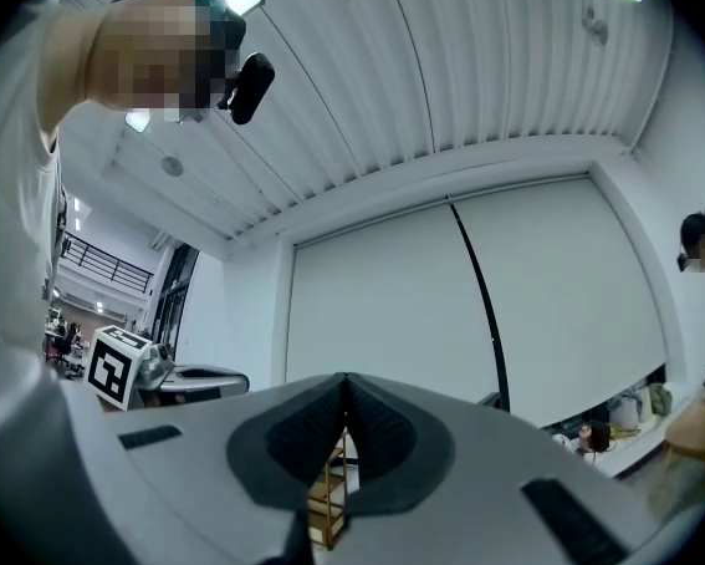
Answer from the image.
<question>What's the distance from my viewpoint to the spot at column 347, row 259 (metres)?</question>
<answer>About 1.888 m.</answer>
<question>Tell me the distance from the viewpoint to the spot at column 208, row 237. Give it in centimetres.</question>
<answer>It's about 226.9 cm away.</answer>
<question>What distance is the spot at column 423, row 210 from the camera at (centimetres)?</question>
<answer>Its depth is about 175.4 cm.</answer>
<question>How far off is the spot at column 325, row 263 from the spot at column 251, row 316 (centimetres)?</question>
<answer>Approximately 98.7 cm.</answer>
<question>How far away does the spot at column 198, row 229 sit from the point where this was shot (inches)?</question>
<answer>Its depth is about 83.6 in.</answer>
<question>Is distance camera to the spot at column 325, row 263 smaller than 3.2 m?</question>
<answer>Yes</answer>
